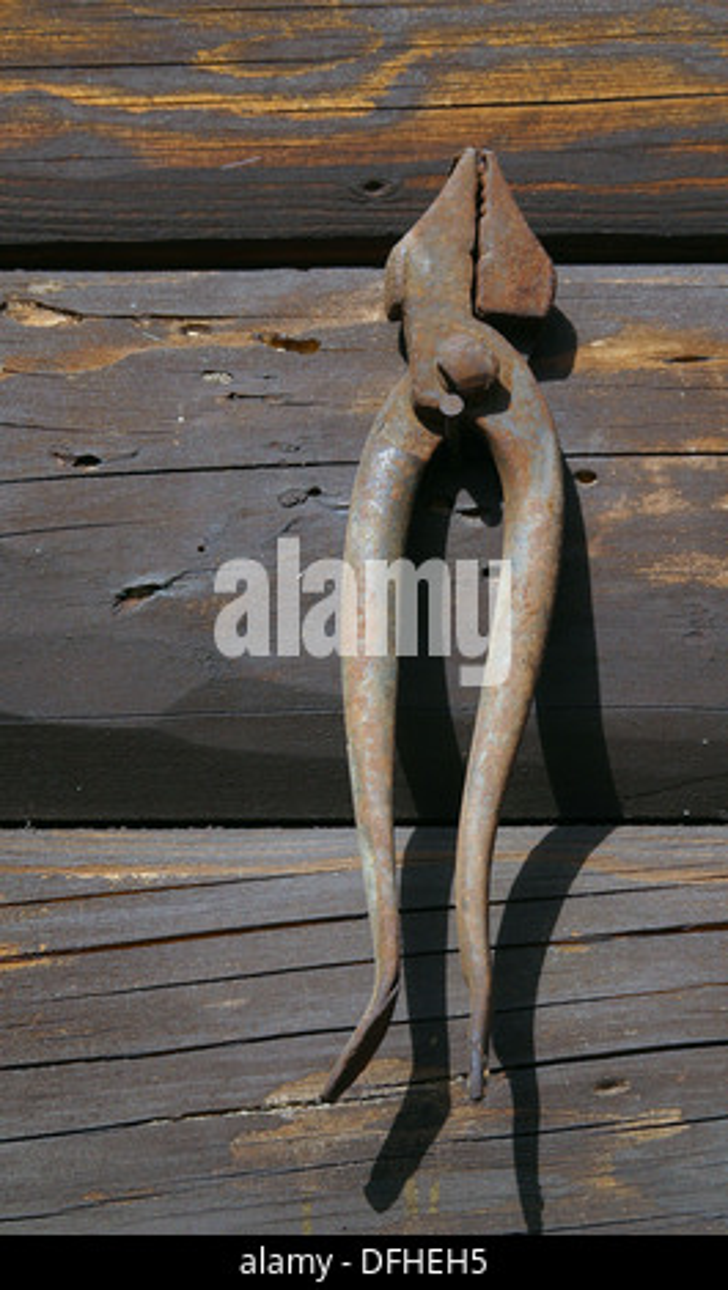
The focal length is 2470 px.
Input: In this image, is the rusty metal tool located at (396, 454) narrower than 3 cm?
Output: No
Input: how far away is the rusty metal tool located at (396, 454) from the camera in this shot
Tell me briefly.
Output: It's about 64.5 cm away.
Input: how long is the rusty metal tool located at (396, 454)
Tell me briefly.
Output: Estimated 24.5 cm.
